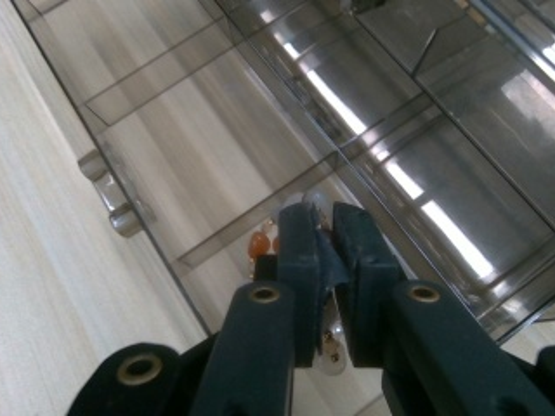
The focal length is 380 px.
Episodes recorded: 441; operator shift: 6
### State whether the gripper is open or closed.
The gripper is closed or nearly closed, with its fingers close together.

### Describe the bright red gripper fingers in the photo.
The gripper fingers are black, not bright red.

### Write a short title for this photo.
Gripper over a clear organizer

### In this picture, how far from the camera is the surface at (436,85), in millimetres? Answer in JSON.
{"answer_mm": 106}

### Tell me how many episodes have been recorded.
441 episodes have been recorded.

